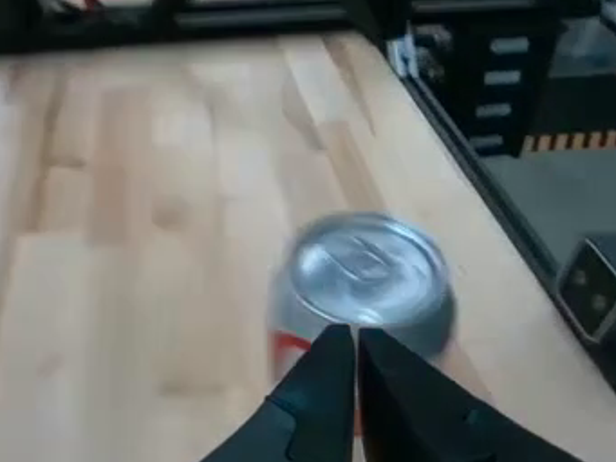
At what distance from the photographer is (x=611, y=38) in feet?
8.06

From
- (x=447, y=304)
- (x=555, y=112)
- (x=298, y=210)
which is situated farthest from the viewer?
(x=555, y=112)

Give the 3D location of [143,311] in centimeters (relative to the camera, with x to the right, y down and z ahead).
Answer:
(-9.5, 4.6, 33.4)

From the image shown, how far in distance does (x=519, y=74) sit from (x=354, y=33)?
21.0 centimetres

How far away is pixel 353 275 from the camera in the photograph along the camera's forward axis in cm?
19.0

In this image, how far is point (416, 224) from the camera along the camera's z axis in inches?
15.70

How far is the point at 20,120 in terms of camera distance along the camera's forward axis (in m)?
0.49

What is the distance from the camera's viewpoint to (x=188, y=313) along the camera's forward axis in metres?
0.33

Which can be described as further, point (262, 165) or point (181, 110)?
point (181, 110)

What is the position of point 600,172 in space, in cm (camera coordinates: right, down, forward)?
(89.5, -17.9, 179.9)

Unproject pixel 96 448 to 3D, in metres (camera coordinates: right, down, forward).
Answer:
(-0.099, 0.102, 0.268)

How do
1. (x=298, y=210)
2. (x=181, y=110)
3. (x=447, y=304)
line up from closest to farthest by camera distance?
(x=447, y=304), (x=298, y=210), (x=181, y=110)

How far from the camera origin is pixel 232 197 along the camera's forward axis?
417 mm

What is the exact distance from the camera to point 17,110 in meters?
0.50

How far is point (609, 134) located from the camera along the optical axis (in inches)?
75.55

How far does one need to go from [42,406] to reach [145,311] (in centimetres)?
7.5

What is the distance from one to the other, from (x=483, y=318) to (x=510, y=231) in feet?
0.28

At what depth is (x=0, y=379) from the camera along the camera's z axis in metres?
0.30

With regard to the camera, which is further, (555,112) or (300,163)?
(555,112)

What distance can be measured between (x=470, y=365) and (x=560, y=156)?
173.3 centimetres

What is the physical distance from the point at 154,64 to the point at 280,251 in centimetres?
29.3

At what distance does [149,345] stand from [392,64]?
0.38 m

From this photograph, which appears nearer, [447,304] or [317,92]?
[447,304]
